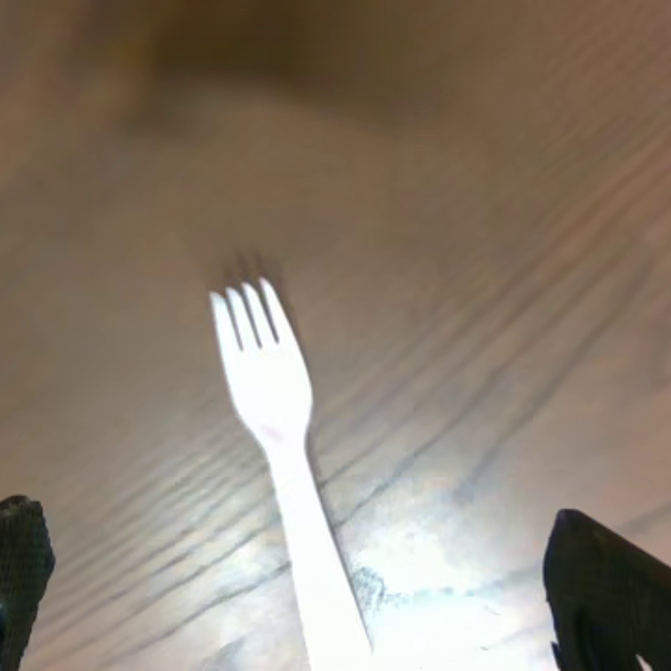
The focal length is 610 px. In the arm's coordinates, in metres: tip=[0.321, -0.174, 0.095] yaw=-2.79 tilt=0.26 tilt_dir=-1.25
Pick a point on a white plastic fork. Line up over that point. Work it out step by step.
White plastic fork: at (267, 375)
Spot straight below the gripper: (287, 384)
Error right in the picture ≈ -0.006 m
Error up in the picture ≈ 0.003 m
Picture right, in the arm's axes = (cos(yaw), sin(yaw)) = (cos(-2.79), sin(-2.79)) = (-0.939, -0.344)
Picture up, in the arm's axes = (-sin(yaw), cos(yaw)) = (0.344, -0.939)
Move = error right × picture right + error up × picture up = -0.006 × (-0.939, -0.344) + 0.003 × (0.344, -0.939) = (0.007, -0.001) m
Goal = tip + move = (0.321, -0.174) + (0.007, -0.001) = (0.328, -0.175) m
Distance to move = √(0.007² + (-0.001)²) = 0.007 m
Already lined up (within 0.02 m)? 0.007 < 0.02, so yes
